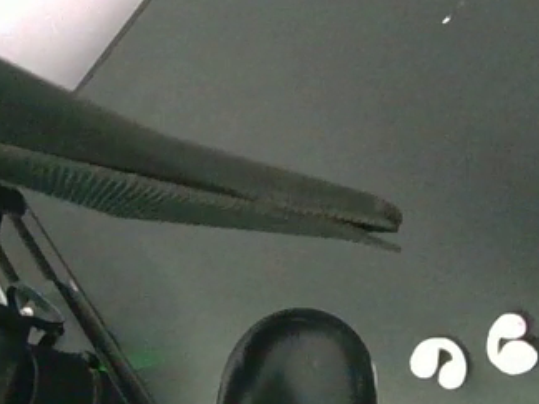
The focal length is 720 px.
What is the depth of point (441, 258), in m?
0.394
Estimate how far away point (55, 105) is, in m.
0.103
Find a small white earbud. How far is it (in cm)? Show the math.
Location: (438, 349)
Endpoints: (415, 350), (466, 371)
Apparent size = √((466 - 415)² + (371 - 350)²) = 55 px
Physical size ≈ 2.7 cm
Depth = focal length · physical size / apparent size = 720 · 2.7 / 55 = 35.3 cm
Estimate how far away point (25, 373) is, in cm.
41.7
